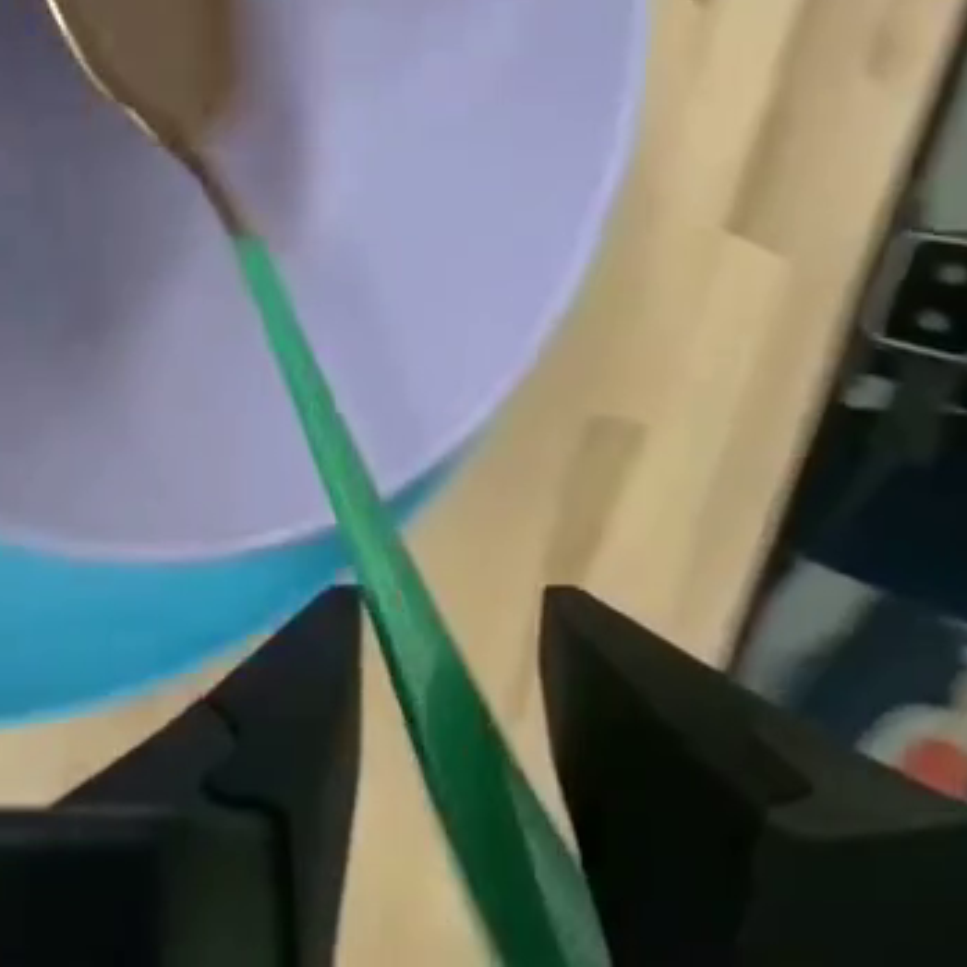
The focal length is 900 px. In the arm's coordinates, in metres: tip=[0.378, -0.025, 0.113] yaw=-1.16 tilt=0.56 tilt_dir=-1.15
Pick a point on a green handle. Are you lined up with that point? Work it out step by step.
Green handle: at (511, 854)
Spot straight below the gripper: (303, 517)
Error right in the image ≈ -0.017 m, ignoring height (the point only appears right of the landing spot because of the viewpoint)
Error up in the image ≈ -0.004 m
Image right, in the arm's axes = (cos(yaw), sin(yaw)) = (cos(-1.16), sin(-1.16)) = (0.399, -0.917)
Image up, in the arm's axes = (-sin(yaw), cos(yaw)) = (0.917, 0.399)
Move = error right * image right + error up * image up = -0.017 * (0.399, -0.917) + (-0.004) * (0.917, 0.399) = (-0.010, 0.014) m
Goal = tip + move = (0.378, -0.025) + (-0.010, 0.014) = (0.368, -0.011) m
Distance to move = sqrt((-0.010)^2 + 0.014^2) = 0.017 m
Lined up (within 0.02 m)? 0.017 < 0.02, so yes
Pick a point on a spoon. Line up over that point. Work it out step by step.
Spoon: at (148, 20)
Spot straight below the gripper: (303, 517)
Error right in the image ≈ -0.006 m
Error up in the image ≈ 0.077 m
Image right, in the arm's axes = (cos(yaw), sin(yaw)) = (cos(-1.16), sin(-1.16)) = (0.399, -0.917)
Image up, in the arm's axes = (-sin(yaw), cos(yaw)) = (0.917, 0.399)
Move = error right * image right + error up * image up = -0.006 * (0.399, -0.917) + 0.077 * (0.917, 0.399) = (0.068, 0.036) m
Goal = tip + move = (0.378, -0.025) + (0.068, 0.036) = (0.446, 0.011) m
Distance to move = sqrt(0.068^2 + 0.036^2) = 0.077 m
Already lined up (within 0.02 m)? 0.077 >= 0.02, so no
